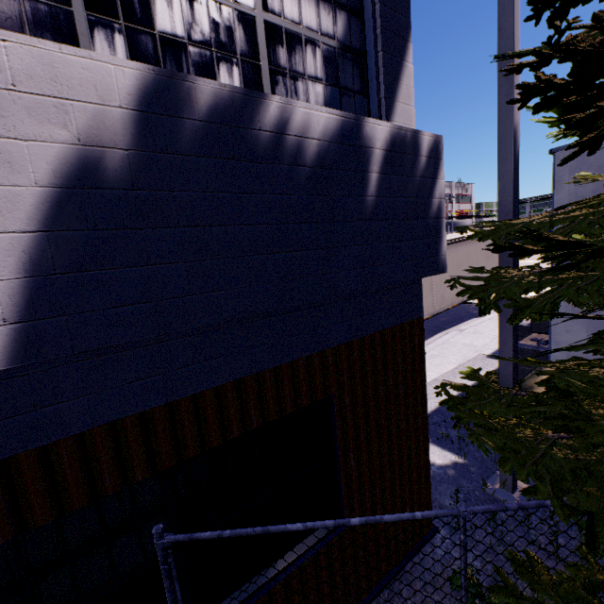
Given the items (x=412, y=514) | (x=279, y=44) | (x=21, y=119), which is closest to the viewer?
(x=21, y=119)

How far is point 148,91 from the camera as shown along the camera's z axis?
5.49ft

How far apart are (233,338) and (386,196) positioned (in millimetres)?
1908

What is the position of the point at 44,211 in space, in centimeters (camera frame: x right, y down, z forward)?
(-124, -44, 146)

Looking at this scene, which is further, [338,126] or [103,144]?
[338,126]

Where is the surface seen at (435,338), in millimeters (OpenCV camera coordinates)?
(5489, 1494, 12414)

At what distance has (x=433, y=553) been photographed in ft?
12.6

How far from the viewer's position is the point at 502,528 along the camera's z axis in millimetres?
3998

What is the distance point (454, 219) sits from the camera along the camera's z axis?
6247 centimetres

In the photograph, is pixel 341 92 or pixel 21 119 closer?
pixel 21 119

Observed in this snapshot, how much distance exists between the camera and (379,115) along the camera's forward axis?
3062 mm

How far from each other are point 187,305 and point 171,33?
71.9 inches

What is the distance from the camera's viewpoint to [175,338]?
2029 millimetres

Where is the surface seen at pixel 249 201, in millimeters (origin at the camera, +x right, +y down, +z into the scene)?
(-357, -685, 2059)

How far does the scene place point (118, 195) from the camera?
5.33 feet

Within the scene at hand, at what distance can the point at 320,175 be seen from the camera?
2.39 m

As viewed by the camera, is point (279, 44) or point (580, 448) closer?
point (580, 448)

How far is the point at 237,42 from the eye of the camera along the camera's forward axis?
89.6 inches

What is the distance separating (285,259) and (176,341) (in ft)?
3.13

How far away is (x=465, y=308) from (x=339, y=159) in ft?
55.8

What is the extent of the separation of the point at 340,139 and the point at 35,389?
2.66m

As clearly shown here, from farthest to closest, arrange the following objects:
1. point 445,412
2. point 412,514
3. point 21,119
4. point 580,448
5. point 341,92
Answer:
1. point 445,412
2. point 341,92
3. point 580,448
4. point 412,514
5. point 21,119

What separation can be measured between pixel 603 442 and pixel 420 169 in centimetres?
276
